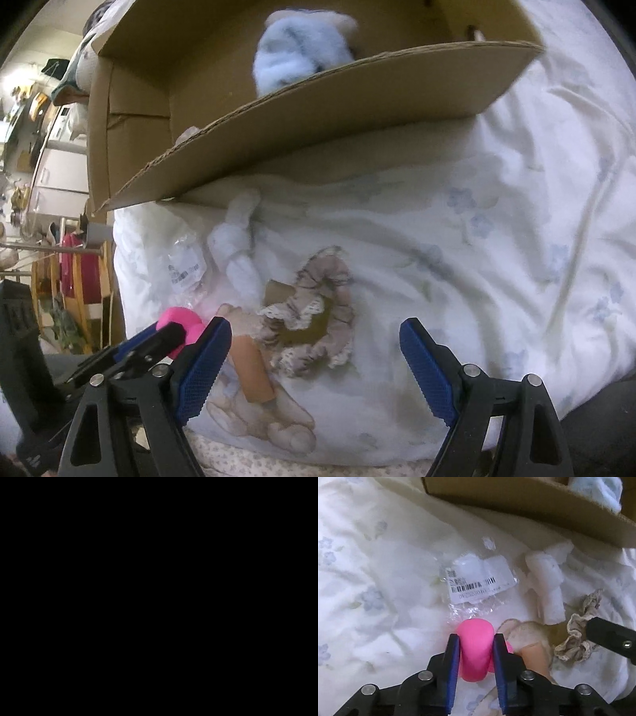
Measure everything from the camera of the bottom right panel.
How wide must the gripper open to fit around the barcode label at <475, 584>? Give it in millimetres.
roughly 38 millimetres
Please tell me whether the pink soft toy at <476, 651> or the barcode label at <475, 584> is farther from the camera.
the barcode label
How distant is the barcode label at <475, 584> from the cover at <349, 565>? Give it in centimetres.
roughly 11.3 centimetres
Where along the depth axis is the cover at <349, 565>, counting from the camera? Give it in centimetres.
roughly 13.9 centimetres
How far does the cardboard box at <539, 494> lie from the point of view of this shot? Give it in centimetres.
roughly 11.1 centimetres
